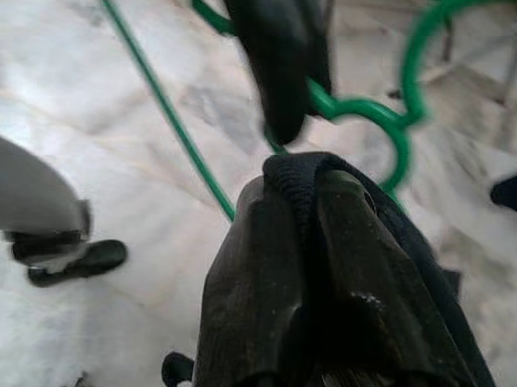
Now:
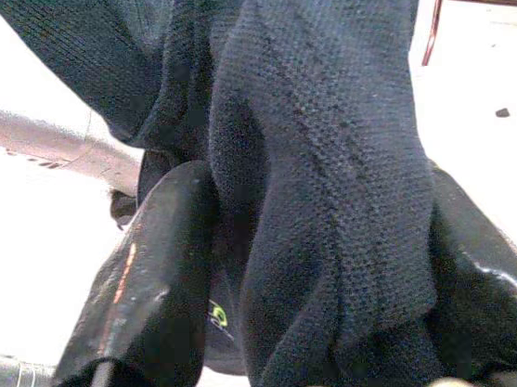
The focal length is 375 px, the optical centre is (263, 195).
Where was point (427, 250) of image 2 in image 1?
moved
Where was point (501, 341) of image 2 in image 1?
on the gripper
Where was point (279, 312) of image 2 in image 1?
on the gripper
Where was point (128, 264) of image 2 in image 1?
on the gripper
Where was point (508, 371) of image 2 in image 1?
on the gripper
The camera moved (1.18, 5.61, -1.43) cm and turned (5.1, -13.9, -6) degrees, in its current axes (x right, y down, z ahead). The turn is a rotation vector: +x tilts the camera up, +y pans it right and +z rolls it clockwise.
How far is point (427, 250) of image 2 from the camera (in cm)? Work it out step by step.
In image 1: it moved, so can't triangulate
Estimated depth ~ 6.0 cm
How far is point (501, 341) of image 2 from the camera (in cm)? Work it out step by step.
In image 1: it moves with the camera, so can't triangulate
Estimated depth ~ 5.4 cm
